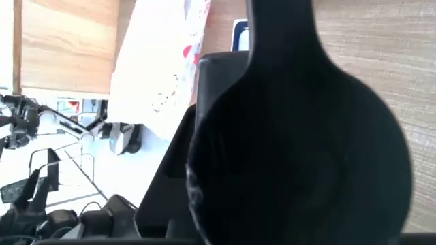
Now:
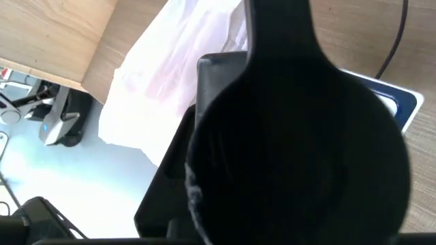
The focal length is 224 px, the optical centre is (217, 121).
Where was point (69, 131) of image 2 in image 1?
[130, 140]
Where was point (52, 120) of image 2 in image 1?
[115, 134]
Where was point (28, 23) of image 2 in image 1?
[63, 61]
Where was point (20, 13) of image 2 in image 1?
[57, 56]
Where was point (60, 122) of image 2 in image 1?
[121, 134]
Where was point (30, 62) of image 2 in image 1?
[72, 88]
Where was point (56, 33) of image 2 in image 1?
[83, 62]
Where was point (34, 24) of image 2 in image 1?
[67, 61]
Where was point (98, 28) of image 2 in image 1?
[110, 49]
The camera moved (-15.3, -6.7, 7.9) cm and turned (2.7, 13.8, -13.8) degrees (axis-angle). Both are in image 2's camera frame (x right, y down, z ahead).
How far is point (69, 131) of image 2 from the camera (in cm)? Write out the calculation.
Match in image 1: (130, 140)
Lens distortion: small
Corrected for the turn = (130, 140) rotated by (-2.7, -13.8, 13.8) degrees = (56, 123)
Shift in x = 56 - 69 = -13 px
Pixels from centre = 56 - 217 = -161 px
Depth = (focal length * move right - pixels from centre * move ahead) / shift = (224 * (-15.3) - (-161) * 7.9) / (-13) = (-3427.2 - (-1271.9)) / (-13) = -2155.3 / (-13) = 165.8 cm
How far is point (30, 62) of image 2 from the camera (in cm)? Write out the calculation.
Match in image 1: (72, 88)
Lens distortion: small
Corrected for the turn = (72, 88) rotated by (-2.7, -13.8, 13.8) degrees = (-3, 45)
Shift in x = -3 - 30 = -33 px
Pixels from centre = -3 - 217 = -220 px
Depth = (focal length * move right - pixels from centre * move ahead) / shift = (224 * (-15.3) - (-220) * 7.9) / (-33) = (-3427.2 - (-1738)) / (-33) = -1689.2 / (-33) = 51.2 cm
